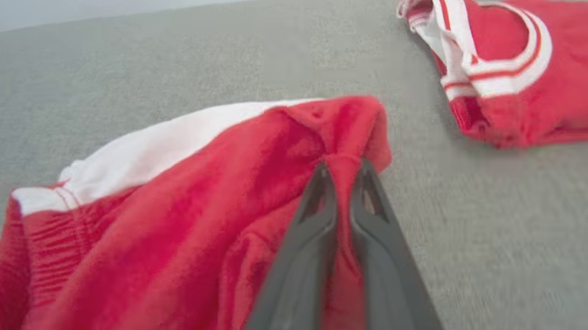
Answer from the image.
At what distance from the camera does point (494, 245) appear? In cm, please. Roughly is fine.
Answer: Approximately 15 cm.
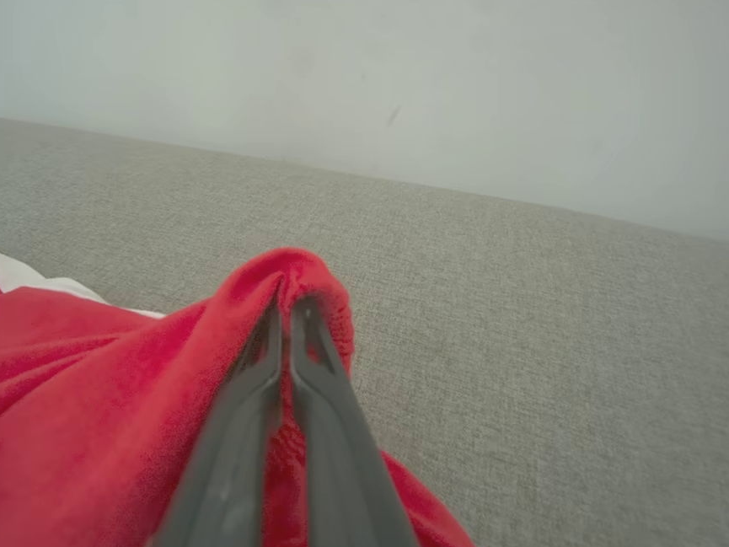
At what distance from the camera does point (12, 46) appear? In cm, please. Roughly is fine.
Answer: Approximately 48 cm.
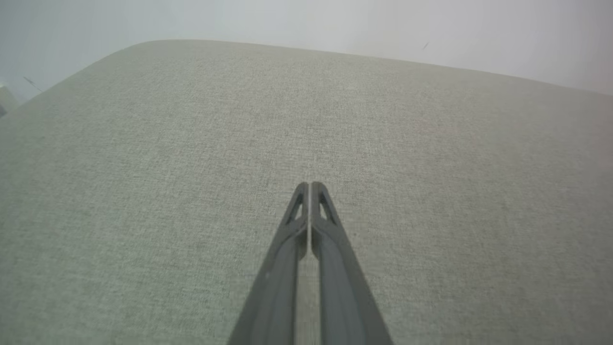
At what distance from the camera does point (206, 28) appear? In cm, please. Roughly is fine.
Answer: Approximately 53 cm.
